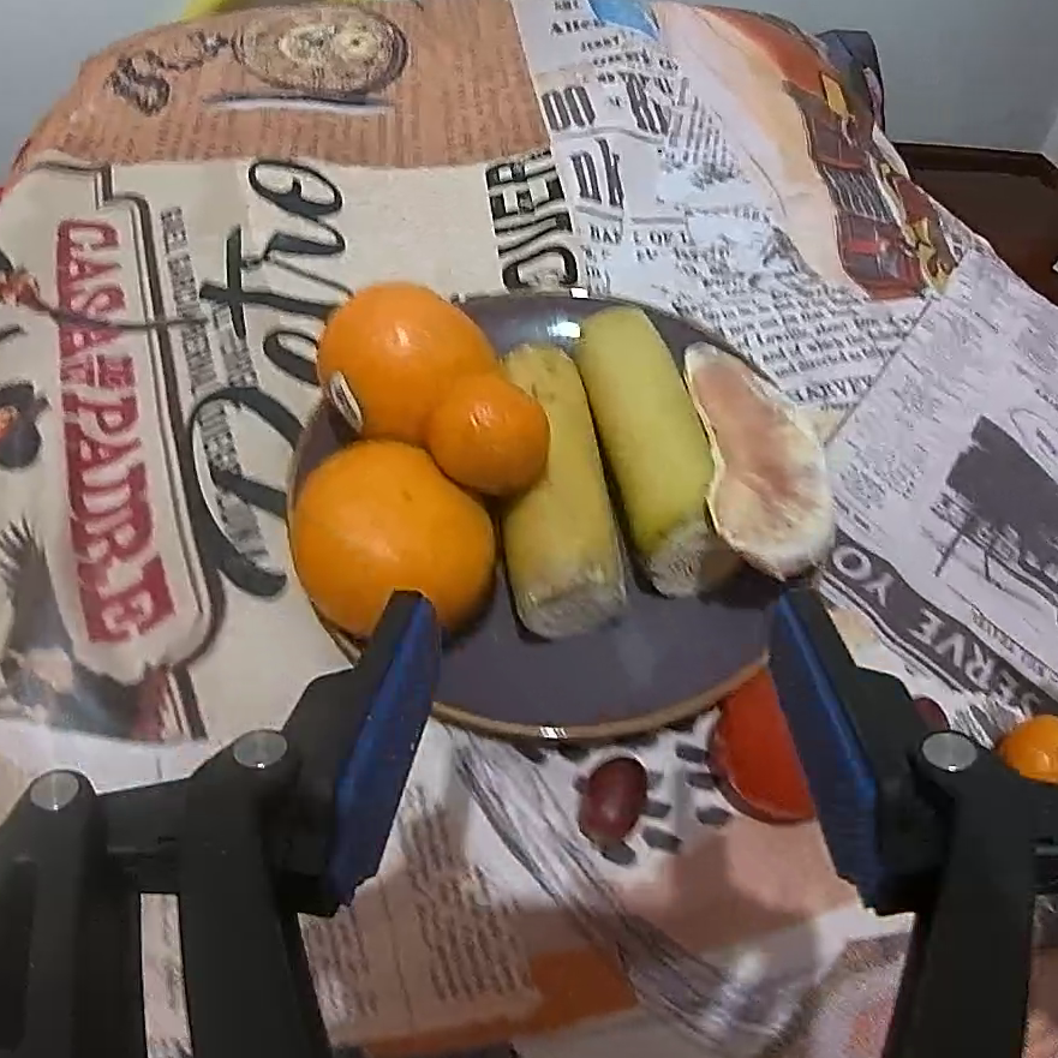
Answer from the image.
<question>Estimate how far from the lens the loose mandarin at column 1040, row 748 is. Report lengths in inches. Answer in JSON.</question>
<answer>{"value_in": 8.0}</answer>
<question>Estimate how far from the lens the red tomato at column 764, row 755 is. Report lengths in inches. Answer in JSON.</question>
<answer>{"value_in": 7.3}</answer>
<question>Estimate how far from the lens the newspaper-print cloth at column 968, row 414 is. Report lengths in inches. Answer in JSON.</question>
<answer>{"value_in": 13.1}</answer>
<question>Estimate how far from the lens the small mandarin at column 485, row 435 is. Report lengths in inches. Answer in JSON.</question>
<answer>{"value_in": 8.4}</answer>
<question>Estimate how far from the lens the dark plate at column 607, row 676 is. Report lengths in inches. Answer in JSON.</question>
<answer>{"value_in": 8.7}</answer>
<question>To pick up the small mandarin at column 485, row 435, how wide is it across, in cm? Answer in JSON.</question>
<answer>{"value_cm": 3.9}</answer>
